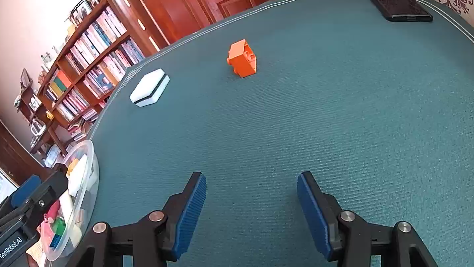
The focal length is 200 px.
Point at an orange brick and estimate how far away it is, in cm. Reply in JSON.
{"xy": [242, 59], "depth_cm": 21.6}
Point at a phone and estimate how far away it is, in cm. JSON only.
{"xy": [398, 3], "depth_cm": 20.6}
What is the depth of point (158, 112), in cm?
27.3
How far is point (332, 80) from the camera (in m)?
0.18
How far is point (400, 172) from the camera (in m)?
0.10
